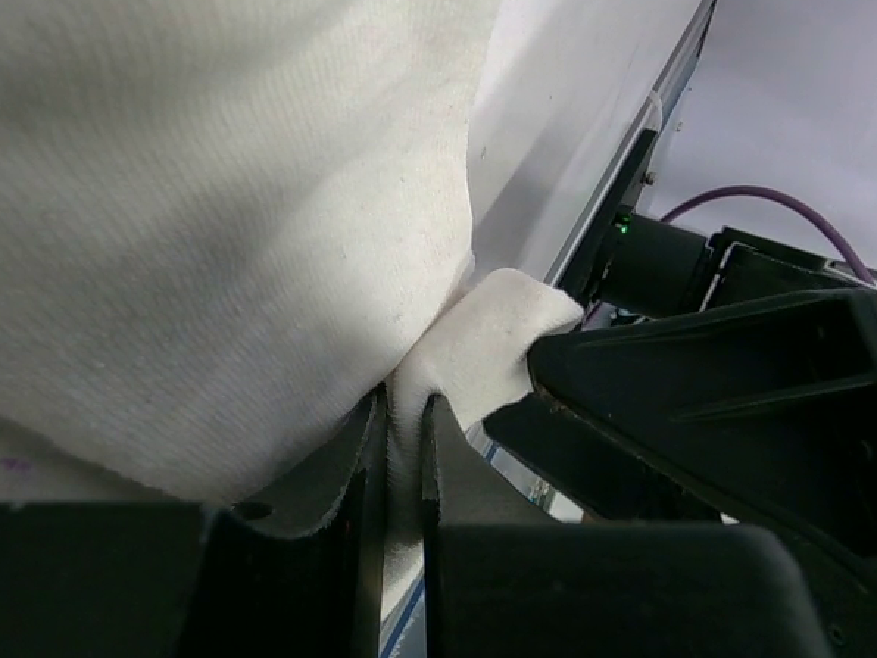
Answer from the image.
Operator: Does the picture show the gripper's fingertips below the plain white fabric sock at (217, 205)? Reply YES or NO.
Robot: YES.
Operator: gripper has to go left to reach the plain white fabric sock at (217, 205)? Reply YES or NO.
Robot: YES.
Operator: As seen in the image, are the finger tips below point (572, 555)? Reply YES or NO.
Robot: NO.
